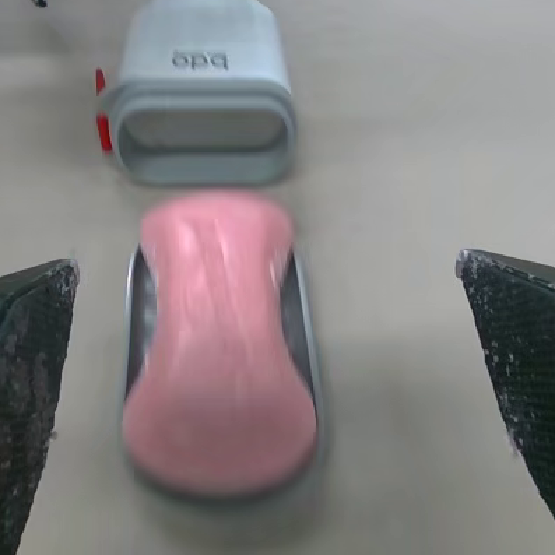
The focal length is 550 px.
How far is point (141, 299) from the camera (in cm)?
17.4
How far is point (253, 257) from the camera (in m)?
0.15
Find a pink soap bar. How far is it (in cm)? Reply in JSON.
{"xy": [218, 407], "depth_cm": 12.5}
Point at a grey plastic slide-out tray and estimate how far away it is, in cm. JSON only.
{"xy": [141, 288], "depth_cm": 17.6}
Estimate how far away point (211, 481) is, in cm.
12.3
